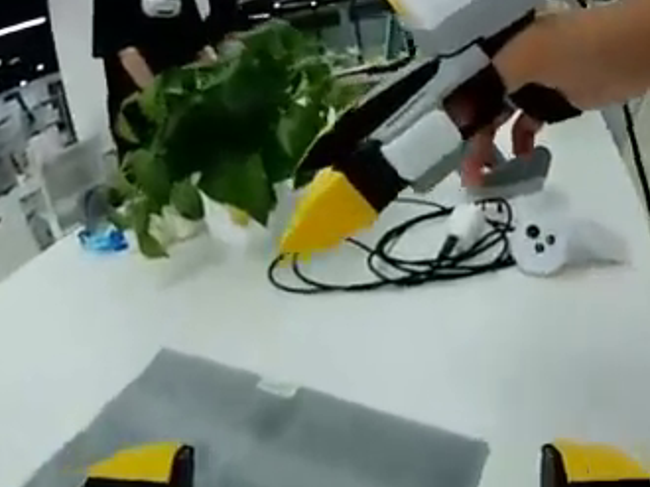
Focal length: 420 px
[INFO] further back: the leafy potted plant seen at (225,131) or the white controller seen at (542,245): The leafy potted plant.
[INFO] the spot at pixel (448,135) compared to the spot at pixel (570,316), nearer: The spot at pixel (448,135).
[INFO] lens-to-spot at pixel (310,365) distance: 37 centimetres.
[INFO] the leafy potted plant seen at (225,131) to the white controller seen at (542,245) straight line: 40 centimetres.
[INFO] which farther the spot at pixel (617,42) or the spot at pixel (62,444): The spot at pixel (62,444).
